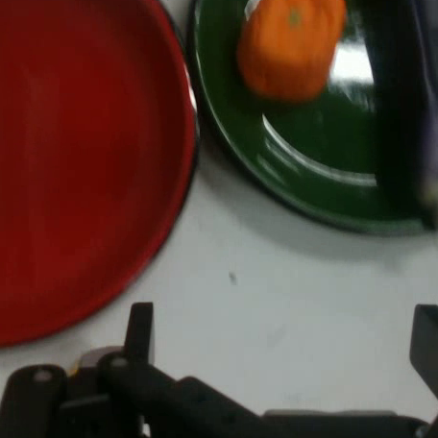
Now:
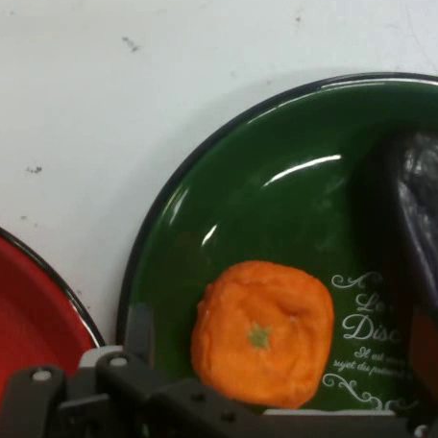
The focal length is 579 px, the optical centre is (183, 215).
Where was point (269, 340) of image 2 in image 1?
[301, 19]
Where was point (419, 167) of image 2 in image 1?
out of view
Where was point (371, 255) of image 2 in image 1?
out of view
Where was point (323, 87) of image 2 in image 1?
out of view
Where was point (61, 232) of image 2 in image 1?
out of view
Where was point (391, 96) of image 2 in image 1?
out of view
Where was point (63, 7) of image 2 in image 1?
out of view
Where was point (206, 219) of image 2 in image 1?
out of view
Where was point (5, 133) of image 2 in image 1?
out of view
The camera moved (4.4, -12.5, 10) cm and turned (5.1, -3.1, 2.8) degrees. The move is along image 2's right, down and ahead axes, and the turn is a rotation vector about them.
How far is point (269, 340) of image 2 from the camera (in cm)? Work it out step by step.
Same point in image 1: (301, 19)
Lens distortion: small
Corrected for the turn = (301, 19) rotated by (-5.1, 3.1, -2.8) degrees = (322, 67)
Shift in y = 67 − 340 = -273 px
Pixels from centre = 67 − 215 = -148 px
Depth = (focal length × move down − pixels from centre × move ahead) / shift = (579 × (-12.5) − (-148) × 10) / (-273) = (-7237.5 − (-1480)) / (-273) = -5757.5 / (-273) = 21.1 cm
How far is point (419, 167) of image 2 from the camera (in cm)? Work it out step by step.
Same point in image 1: out of view, so can't triangulate
Depth by eye ≈ 24.3 cm
